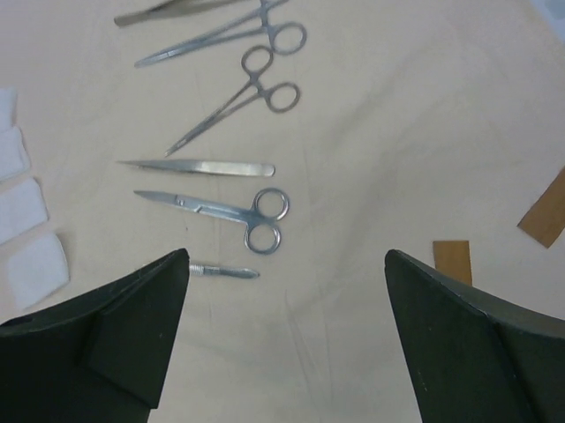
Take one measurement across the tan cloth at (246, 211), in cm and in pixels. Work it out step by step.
True span ≈ 39.0 cm
Edge pixels: (49, 211), (525, 211)
Span in the image = 525 - 49 = 476 px
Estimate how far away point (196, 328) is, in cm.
27.2
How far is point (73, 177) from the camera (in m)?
0.313
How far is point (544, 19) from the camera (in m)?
0.256
